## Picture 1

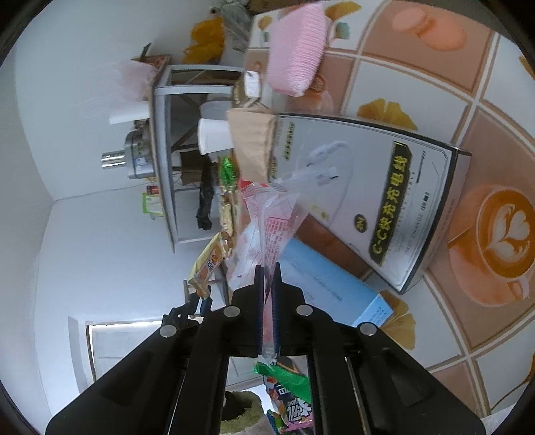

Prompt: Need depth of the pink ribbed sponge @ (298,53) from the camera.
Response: 13.8 centimetres

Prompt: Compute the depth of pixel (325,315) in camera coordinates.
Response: 7.4 centimetres

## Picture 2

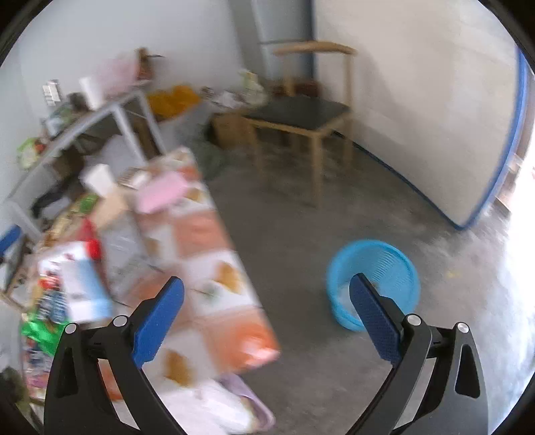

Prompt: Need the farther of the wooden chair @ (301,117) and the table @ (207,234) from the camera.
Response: the wooden chair

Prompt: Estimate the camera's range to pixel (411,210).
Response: 83.8 centimetres

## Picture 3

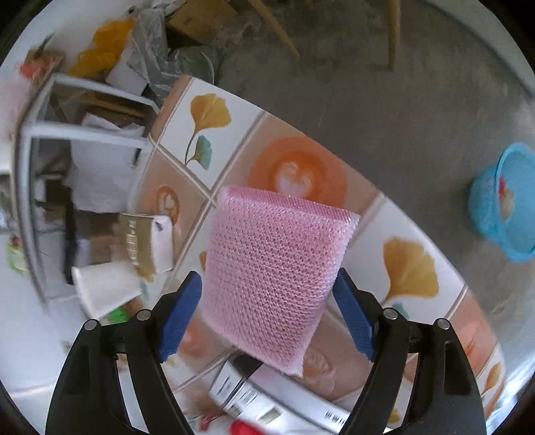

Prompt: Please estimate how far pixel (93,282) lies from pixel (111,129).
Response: 112.2 centimetres

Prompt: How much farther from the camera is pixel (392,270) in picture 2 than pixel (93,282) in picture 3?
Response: 36.0 centimetres

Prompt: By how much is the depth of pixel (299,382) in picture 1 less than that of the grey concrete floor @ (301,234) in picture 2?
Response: 69.3 centimetres

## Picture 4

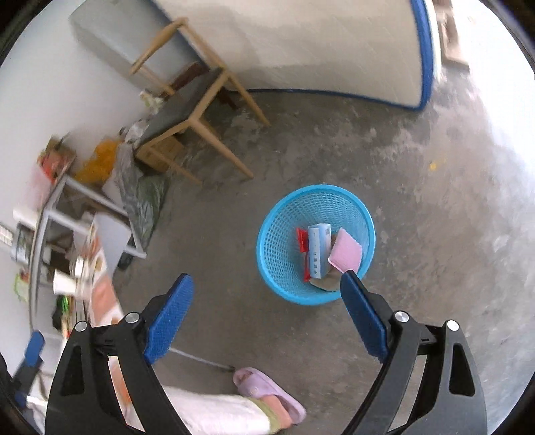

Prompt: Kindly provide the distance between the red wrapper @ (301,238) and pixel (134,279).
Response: 118.5 centimetres

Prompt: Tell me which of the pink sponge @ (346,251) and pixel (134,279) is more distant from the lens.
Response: pixel (134,279)

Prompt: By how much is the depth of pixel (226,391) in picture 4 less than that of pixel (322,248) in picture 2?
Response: 25.6 centimetres

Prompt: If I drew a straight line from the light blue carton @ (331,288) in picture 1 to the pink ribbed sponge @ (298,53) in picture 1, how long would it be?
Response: 19.8 centimetres

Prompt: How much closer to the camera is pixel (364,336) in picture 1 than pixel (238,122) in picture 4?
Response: 107.7 centimetres

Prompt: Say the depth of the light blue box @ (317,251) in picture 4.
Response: 49.0 centimetres

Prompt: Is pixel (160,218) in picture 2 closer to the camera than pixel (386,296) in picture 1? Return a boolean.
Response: false

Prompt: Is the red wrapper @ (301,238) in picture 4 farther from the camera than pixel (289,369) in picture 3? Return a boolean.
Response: true

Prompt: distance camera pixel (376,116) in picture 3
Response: 47.9 centimetres

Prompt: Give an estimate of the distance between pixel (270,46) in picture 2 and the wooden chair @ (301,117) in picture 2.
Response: 105.6 centimetres

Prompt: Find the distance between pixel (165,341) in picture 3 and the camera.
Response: 6.3 centimetres

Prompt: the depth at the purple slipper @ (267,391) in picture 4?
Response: 45.8 centimetres

